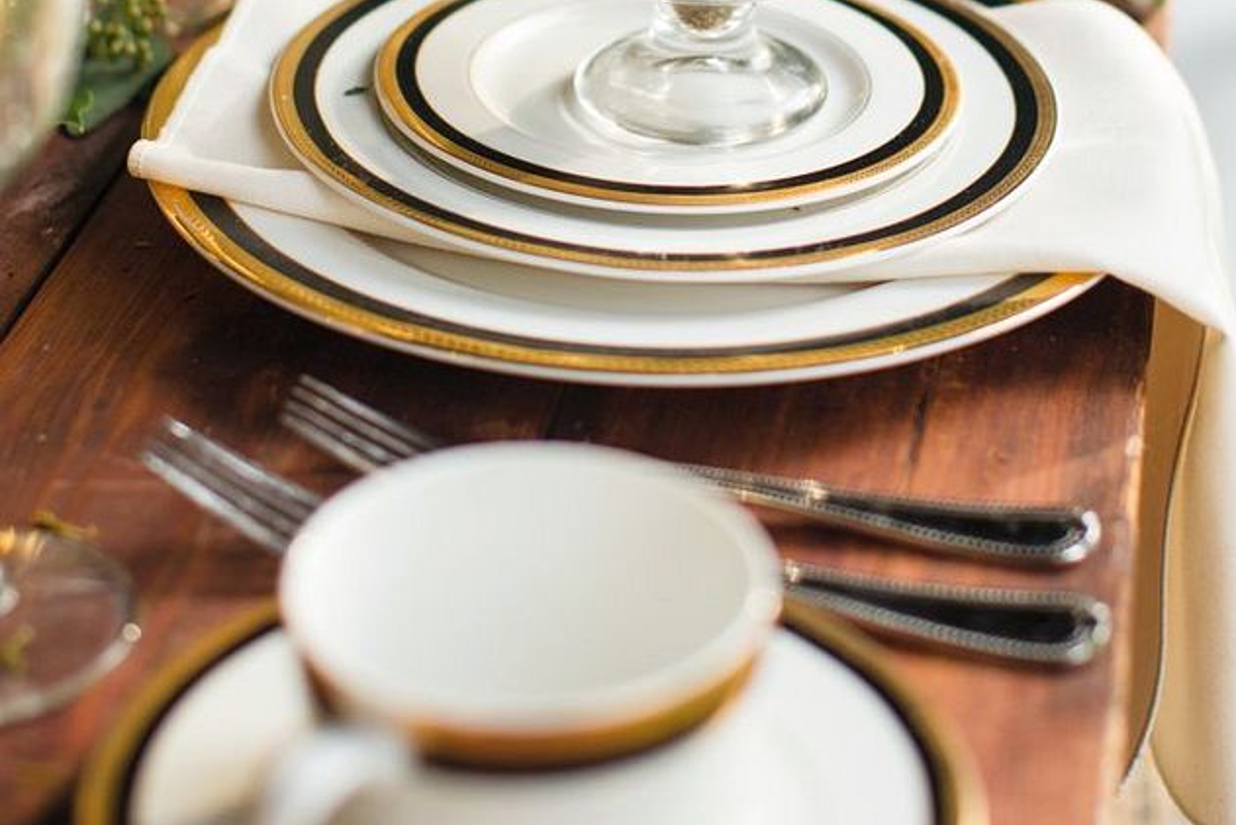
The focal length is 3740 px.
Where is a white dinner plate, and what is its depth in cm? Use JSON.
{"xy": [594, 310], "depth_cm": 94.7}
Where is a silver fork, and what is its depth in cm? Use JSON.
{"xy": [825, 588], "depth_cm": 86.8}
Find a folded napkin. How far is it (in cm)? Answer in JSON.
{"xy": [1052, 222], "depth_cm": 97.6}
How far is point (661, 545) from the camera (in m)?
0.780
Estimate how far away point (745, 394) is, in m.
0.947
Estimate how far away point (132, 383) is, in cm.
95.3
